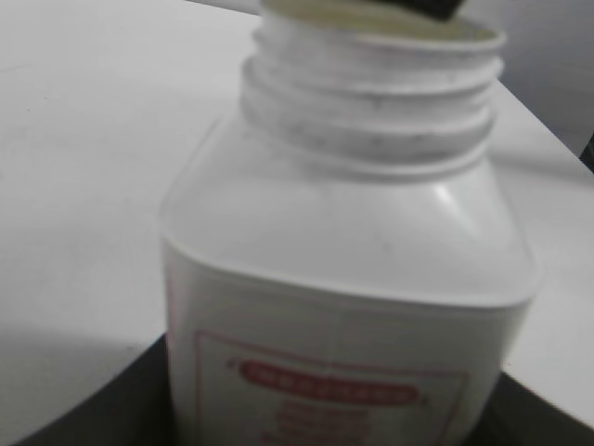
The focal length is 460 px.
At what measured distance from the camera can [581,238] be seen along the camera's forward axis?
281 mm

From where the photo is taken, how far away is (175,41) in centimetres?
45.6

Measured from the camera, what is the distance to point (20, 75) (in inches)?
12.41

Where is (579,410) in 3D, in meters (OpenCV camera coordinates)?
(0.102, 0.073, 0.166)

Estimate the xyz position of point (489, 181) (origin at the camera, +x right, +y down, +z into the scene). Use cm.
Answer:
(13.5, -1.8, 32.3)

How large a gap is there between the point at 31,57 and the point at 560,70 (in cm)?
62.9

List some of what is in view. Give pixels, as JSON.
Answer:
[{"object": "bottle", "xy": [343, 280]}]

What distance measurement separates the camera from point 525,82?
641 millimetres

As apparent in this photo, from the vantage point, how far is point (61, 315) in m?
0.152

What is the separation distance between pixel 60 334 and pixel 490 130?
37.8 cm

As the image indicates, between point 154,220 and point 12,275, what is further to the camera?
point 154,220

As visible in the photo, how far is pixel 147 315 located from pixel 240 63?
325 millimetres

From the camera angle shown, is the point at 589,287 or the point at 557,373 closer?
the point at 557,373

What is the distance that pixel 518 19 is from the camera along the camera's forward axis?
1.983 feet

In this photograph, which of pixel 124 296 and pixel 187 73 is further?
pixel 187 73

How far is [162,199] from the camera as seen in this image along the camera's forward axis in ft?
0.724

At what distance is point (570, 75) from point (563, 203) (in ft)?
1.321

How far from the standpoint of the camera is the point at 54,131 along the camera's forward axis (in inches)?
10.26
